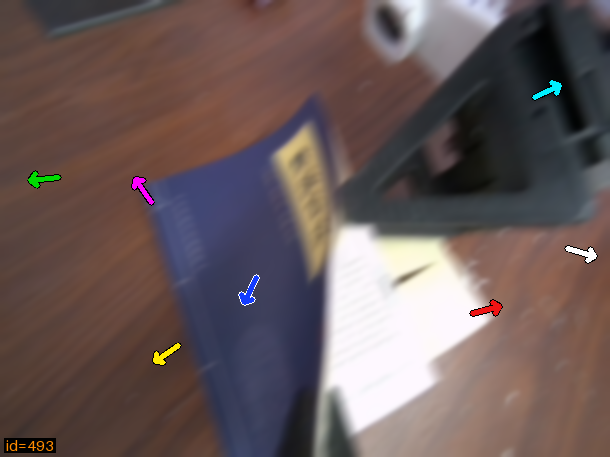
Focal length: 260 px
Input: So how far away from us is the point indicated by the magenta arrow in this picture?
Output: Around 0.179 m
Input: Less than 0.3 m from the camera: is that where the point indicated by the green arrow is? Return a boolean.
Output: True
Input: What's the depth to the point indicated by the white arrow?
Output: Around 0.224 m
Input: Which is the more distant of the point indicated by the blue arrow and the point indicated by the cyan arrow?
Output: The point indicated by the blue arrow
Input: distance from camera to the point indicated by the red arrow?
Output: Around 0.192 m
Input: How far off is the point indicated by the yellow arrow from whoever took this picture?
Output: Around 0.147 m
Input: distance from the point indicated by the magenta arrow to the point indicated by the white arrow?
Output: Around 0.391 m
